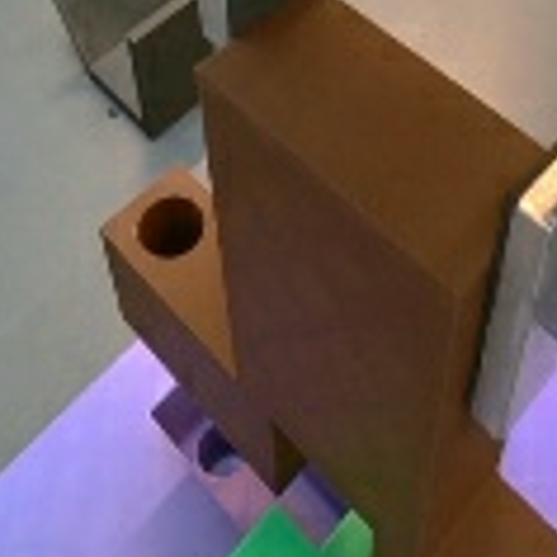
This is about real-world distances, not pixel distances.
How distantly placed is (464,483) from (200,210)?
110 millimetres

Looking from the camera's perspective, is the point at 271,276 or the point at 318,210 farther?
the point at 271,276

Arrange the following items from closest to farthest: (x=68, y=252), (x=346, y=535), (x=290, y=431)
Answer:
1. (x=290, y=431)
2. (x=346, y=535)
3. (x=68, y=252)

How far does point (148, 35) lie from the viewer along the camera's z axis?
394mm

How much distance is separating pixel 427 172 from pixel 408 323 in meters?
0.020

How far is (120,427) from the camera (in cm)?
26.9

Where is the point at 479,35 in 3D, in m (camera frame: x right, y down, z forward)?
(0.122, -0.110, 0.458)

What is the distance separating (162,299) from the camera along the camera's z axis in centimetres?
21.8

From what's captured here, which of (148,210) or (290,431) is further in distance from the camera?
(148,210)

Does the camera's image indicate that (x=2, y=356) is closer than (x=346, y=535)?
No

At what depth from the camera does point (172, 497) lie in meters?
0.253

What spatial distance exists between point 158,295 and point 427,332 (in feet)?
0.371

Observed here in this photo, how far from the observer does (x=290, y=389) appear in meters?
0.176

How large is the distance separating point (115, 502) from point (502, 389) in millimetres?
164

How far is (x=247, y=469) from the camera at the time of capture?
0.280 m

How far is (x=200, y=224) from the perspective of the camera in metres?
0.240

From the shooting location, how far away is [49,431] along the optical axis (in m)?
0.269

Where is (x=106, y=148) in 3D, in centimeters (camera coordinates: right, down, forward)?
(-9.4, -5.2, 42.5)

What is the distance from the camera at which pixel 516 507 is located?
0.577 feet

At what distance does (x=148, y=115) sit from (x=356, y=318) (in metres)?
0.299

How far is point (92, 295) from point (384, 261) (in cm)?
27.1

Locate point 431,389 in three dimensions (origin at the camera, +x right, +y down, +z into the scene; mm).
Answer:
(27, 15, 128)

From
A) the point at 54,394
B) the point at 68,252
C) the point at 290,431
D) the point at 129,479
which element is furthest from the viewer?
the point at 68,252
